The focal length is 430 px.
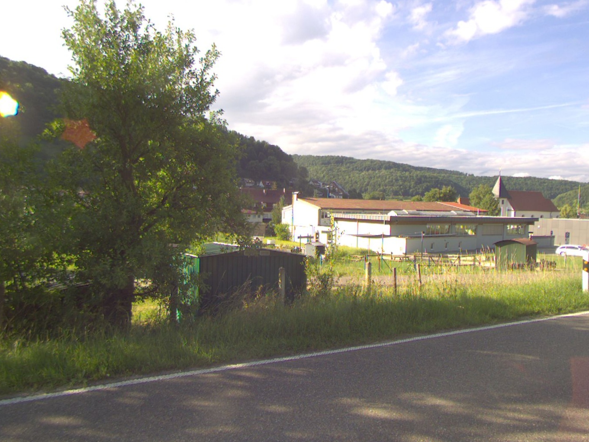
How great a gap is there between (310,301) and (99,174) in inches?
168

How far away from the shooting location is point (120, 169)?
6.72m

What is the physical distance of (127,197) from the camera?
18.9 ft

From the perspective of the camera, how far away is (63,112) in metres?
5.35

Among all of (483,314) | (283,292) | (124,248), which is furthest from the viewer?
(283,292)

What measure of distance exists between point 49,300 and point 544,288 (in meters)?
10.1

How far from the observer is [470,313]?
7.36 m

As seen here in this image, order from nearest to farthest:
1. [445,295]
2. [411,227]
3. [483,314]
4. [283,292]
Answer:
[483,314], [445,295], [283,292], [411,227]

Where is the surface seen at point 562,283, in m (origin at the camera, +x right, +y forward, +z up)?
(6.20, 10.18, -1.40)

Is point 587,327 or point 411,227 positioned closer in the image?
point 587,327

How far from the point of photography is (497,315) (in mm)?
7572

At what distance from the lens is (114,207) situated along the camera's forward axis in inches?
232

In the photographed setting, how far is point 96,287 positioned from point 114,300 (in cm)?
96

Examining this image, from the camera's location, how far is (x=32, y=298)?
19.9 feet

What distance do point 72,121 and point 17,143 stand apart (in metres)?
1.13

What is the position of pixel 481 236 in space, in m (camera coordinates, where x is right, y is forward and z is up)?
(29.16, 68.37, -2.30)

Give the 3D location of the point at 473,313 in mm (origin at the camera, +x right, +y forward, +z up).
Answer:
(3031, 7354, -1514)

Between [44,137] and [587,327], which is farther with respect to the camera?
[587,327]

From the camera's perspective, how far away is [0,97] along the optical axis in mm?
6174

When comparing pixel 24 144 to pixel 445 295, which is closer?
pixel 24 144

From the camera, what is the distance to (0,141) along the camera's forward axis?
238 inches

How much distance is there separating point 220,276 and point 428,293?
4040 mm

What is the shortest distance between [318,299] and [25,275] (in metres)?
4.62
